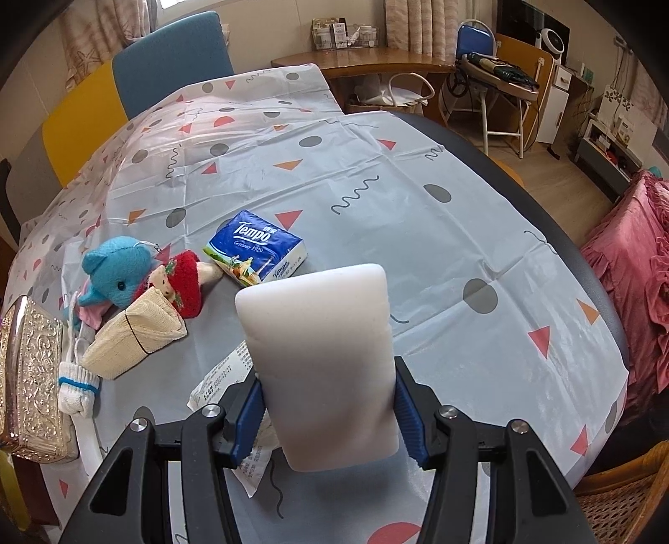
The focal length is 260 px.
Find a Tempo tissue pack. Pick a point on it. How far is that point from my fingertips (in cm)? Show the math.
Where the fingertips would meet: pixel (330, 363), depth ~ 12.9 cm
Tempo tissue pack: pixel (255, 253), depth ~ 18.5 cm
Ahead = object depth - fingertip depth = 18.5 - 12.9 = 5.6 cm
Right of the fingertips ~ -5.6 cm
Down from the fingertips ~ -6.5 cm
Total distance = sqrt(ahead**2 + right**2 + down**2) = sqrt(5.6**2 + (-5.6)**2 + (-6.5)**2) = 10.2 cm
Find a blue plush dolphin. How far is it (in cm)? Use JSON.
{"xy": [117, 270], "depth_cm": 17.5}
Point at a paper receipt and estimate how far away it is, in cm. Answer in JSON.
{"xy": [219, 383], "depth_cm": 14.1}
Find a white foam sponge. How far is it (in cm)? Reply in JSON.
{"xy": [322, 347], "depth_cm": 9.5}
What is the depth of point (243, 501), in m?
0.120
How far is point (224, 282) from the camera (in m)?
0.210
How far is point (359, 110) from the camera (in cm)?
65.6
